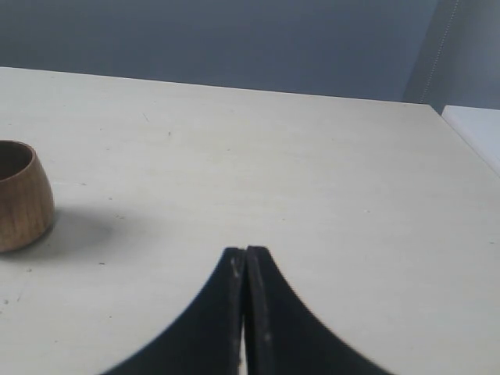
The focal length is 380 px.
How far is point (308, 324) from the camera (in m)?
0.076
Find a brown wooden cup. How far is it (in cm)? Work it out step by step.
Pixel: (23, 196)
Opposite edges: (27, 144), (27, 245)
Size in the image = 245 − 144 = 101 px
Physical size ≈ 8.5 cm
Distance from the camera = focal length × physical size ÷ size in the image = 380 × 8.5 ÷ 101 = 32.0 cm
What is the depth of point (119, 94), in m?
0.604
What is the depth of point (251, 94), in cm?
65.8
